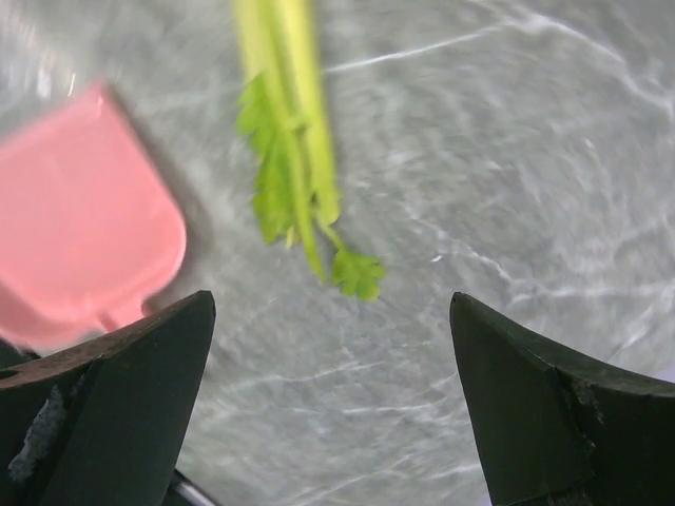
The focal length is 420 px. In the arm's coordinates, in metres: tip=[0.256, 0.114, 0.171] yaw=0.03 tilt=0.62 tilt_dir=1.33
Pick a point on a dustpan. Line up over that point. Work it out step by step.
Dustpan: pixel (85, 221)
Going straight down, the gripper lands at: (301, 225)
Gap right in the image: about -0.143 m
Gap up in the image: about 0.002 m
Image right, in the arm's axes = (cos(yaw), sin(yaw)) = (cos(0.03), sin(0.03)) = (1.000, 0.030)
Image up, in the arm's axes = (-sin(yaw), cos(yaw)) = (-0.030, 1.000)
Move = gap right * image right + gap up * image up = -0.143 * (1.000, 0.030) + 0.002 * (-0.030, 1.000) = (-0.143, -0.002) m
Target = tip + move = (0.256, 0.114) + (-0.143, -0.002) = (0.113, 0.112) m
Distance to move = sqrt((-0.143)^2 + (-0.002)^2) = 0.143 m
Lined up before the move (within 0.02 m)? 0.143 >= 0.02, so no
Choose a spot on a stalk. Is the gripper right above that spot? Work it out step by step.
Stalk: pixel (282, 123)
Going straight down, the gripper lands at: (301, 225)
Gap right in the image: about -0.010 m
Gap up in the image: about 0.064 m
Image right, in the arm's axes = (cos(yaw), sin(yaw)) = (cos(0.03), sin(0.03)) = (1.000, 0.030)
Image up, in the arm's axes = (-sin(yaw), cos(yaw)) = (-0.030, 1.000)
Move = gap right * image right + gap up * image up = -0.010 * (1.000, 0.030) + 0.064 * (-0.030, 1.000) = (-0.012, 0.064) m
Target = tip + move = (0.256, 0.114) + (-0.012, 0.064) = (0.244, 0.178) m
Distance to move = sqrt((-0.012)^2 + 0.064^2) = 0.065 m
Lined up (within 0.02 m)? 0.065 >= 0.02, so no
